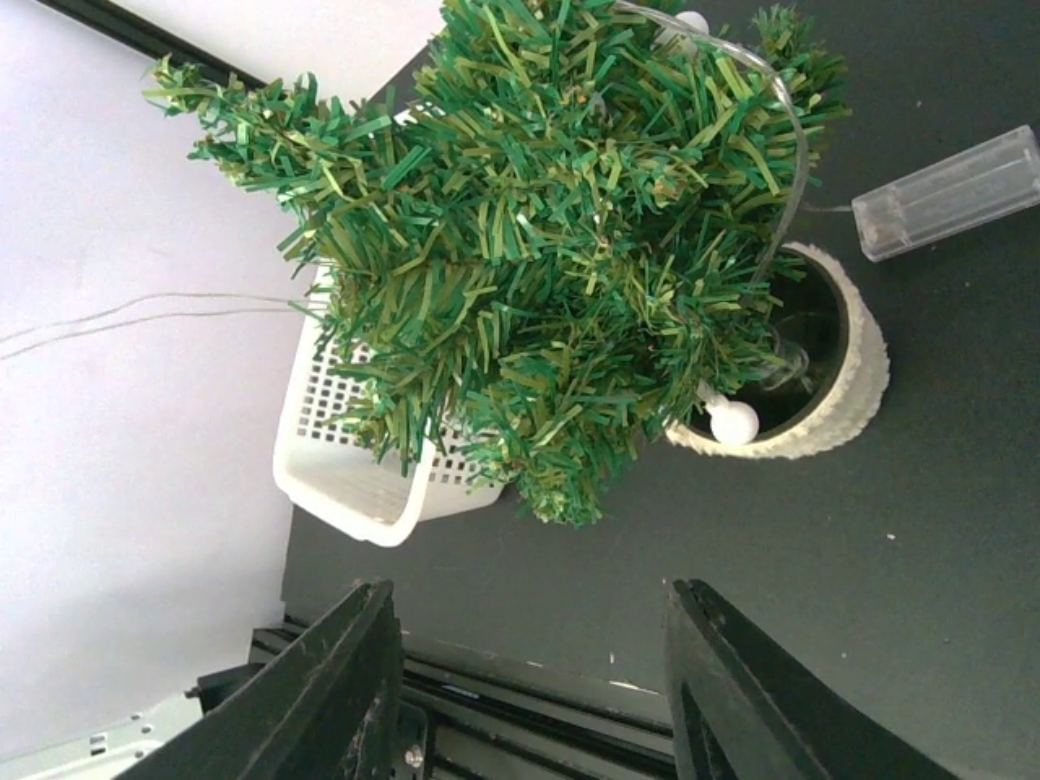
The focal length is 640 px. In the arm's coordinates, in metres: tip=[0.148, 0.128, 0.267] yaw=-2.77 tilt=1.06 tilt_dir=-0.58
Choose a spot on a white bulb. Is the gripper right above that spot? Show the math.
White bulb: at (735, 421)
Where the gripper would land: (984, 613)
Gap right in the image ≈ -0.027 m
Gap up in the image ≈ 0.060 m
Image right, in the arm's axes = (cos(yaw), sin(yaw)) = (cos(-2.77), sin(-2.77)) = (-0.932, -0.363)
Image up, in the arm's axes = (-sin(yaw), cos(yaw)) = (0.363, -0.932)
Move = gap right × image right + gap up × image up = -0.027 × (-0.932, -0.363) + 0.060 × (0.363, -0.932) = (0.047, -0.046) m
New position = tip + move = (0.148, 0.128) + (0.047, -0.046) = (0.195, 0.082) m
Distance to move = √(0.047² + (-0.046)²) = 0.066 m
Lined up (within 0.02 m)? 0.066 ≥ 0.02, so no
